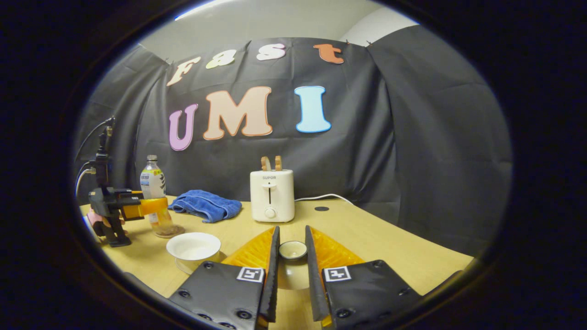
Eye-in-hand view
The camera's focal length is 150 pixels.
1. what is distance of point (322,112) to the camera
approximately 690 mm
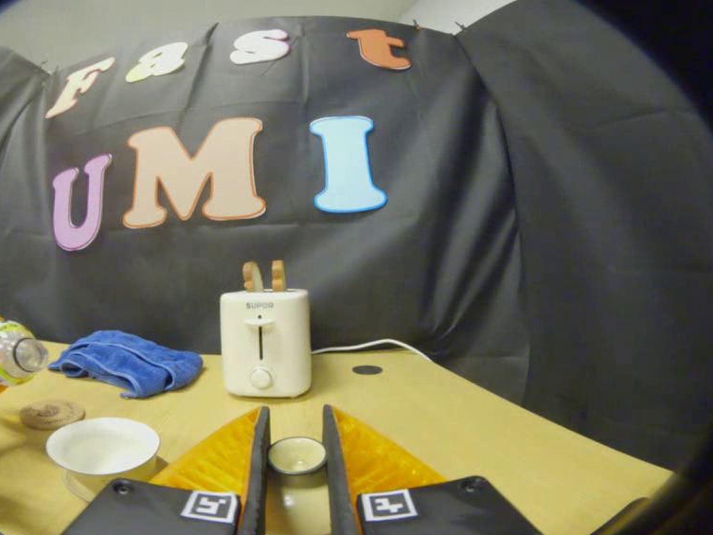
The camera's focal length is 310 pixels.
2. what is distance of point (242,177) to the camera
approximately 698 mm
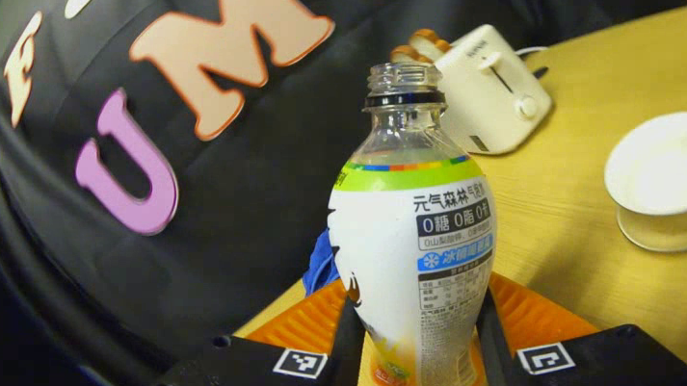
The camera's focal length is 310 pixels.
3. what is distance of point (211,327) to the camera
approximately 655 mm
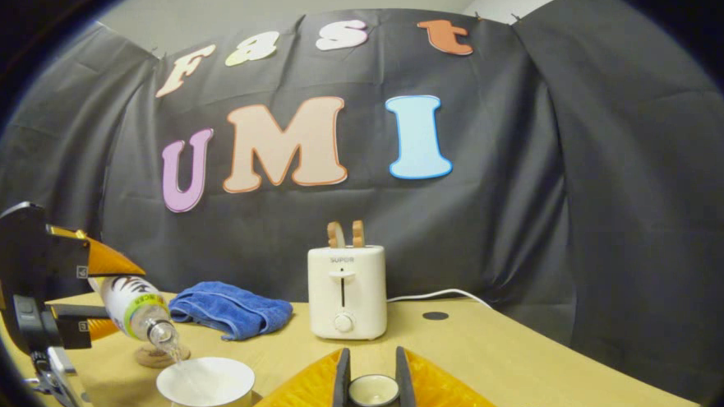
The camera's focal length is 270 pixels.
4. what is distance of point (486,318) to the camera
approximately 444 mm
